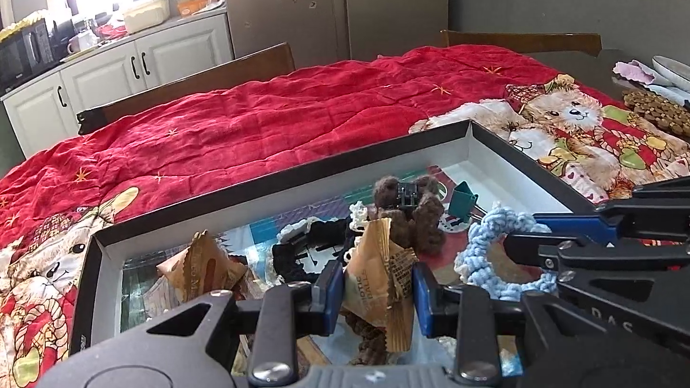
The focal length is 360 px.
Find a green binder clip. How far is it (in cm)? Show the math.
Position in the image: (463, 200)
Opposite edges: (455, 217), (468, 187)
Size in pixels = sqrt((468 - 455)^2 + (217 - 187)^2) = 33 px
Real size: about 2.3 cm
Depth = focal length * real size / size in pixels = 360 * 2.3 / 33 = 25.1 cm
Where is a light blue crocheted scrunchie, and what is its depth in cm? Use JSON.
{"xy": [474, 268], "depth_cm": 17.8}
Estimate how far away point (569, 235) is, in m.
0.156
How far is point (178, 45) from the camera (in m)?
1.366
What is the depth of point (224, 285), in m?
0.185
